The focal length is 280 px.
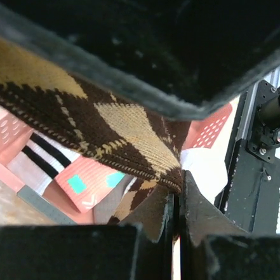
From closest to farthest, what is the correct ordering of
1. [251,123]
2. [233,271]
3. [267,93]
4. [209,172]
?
[233,271], [209,172], [251,123], [267,93]

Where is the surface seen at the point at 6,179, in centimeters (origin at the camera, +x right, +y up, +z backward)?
(-12.0, -3.6, -26.7)

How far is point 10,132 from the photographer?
32.7 centimetres

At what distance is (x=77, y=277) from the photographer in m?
0.03

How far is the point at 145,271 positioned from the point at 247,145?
508mm

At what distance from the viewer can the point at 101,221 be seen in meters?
0.35

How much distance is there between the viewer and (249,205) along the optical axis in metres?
0.46

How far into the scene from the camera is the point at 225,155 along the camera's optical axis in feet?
1.60

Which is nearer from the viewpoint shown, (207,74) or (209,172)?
(207,74)

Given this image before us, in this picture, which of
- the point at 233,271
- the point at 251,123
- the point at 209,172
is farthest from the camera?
the point at 251,123

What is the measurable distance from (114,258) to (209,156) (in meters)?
0.34

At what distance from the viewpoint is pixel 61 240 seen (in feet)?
0.11

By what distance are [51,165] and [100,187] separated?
0.07 m

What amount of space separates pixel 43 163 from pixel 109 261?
0.999 ft

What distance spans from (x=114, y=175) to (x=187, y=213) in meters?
0.27

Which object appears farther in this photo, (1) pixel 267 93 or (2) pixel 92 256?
(1) pixel 267 93

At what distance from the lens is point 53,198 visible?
335mm

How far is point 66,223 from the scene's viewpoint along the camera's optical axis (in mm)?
271

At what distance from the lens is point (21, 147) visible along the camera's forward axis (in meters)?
0.36

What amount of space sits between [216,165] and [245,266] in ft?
1.13

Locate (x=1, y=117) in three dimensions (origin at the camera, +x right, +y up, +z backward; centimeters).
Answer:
(-13.4, 2.2, -28.7)

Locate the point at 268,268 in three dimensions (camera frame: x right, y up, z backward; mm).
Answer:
(14, -14, -28)

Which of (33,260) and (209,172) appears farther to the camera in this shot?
(209,172)
